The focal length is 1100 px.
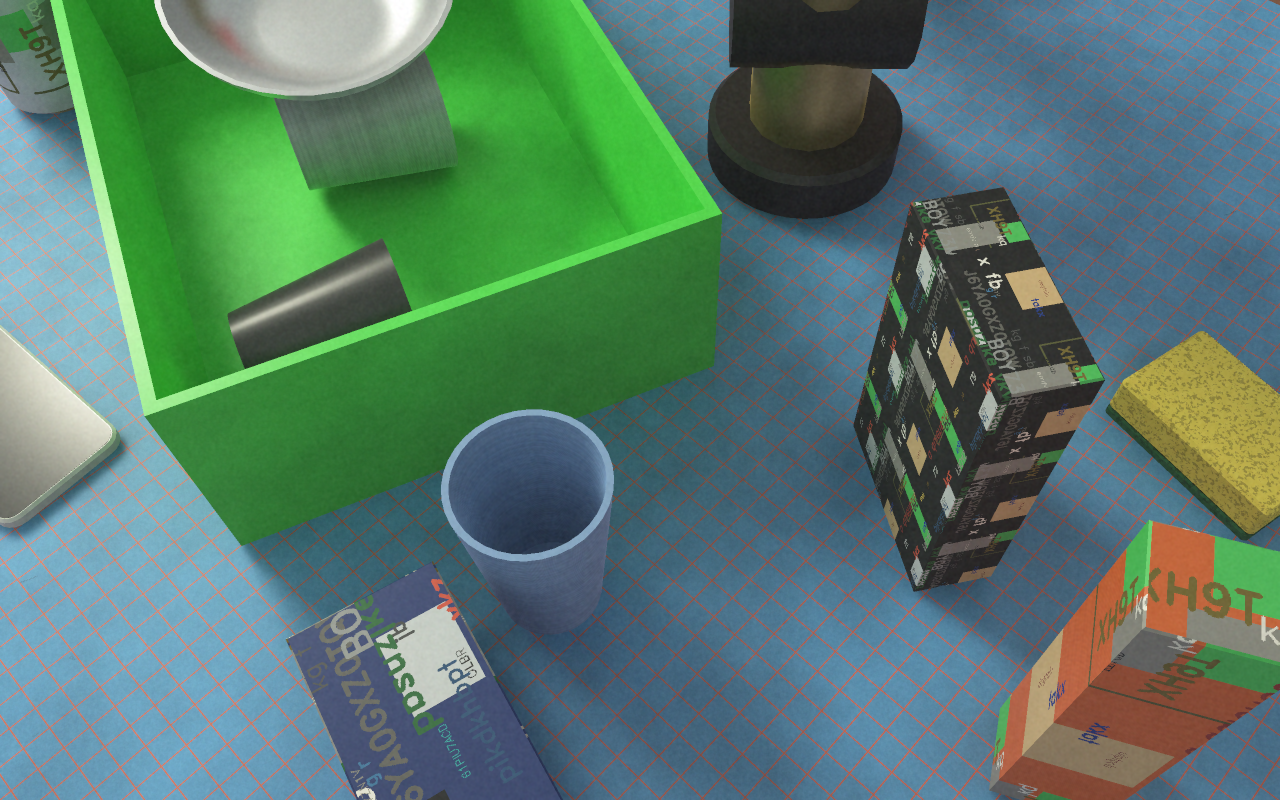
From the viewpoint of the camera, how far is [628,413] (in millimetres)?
583

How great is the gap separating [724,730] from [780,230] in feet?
0.979

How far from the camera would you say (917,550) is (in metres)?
0.506

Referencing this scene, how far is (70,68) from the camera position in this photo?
0.564 m

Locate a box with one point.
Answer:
(969,386)

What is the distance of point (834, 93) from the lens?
60.4 centimetres

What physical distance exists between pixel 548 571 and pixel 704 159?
337mm

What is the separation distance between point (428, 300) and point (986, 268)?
32.7 centimetres

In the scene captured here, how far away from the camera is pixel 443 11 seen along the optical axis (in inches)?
23.48

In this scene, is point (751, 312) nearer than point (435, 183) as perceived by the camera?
Yes

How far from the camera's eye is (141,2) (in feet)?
2.298

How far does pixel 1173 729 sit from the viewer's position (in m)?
0.367

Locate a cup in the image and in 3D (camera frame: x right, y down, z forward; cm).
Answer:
[531,509], at (-5.1, 5.1, 51.4)

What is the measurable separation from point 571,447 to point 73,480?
0.278 meters

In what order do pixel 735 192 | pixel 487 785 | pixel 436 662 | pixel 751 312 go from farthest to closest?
pixel 735 192, pixel 751 312, pixel 436 662, pixel 487 785

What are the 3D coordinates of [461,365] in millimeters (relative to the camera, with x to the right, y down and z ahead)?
(-82, -16, 506)

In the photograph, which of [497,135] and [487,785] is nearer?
[487,785]

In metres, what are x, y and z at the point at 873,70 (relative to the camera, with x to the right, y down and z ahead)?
(0.154, -0.217, 0.725)

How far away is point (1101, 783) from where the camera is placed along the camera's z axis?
42.6 cm
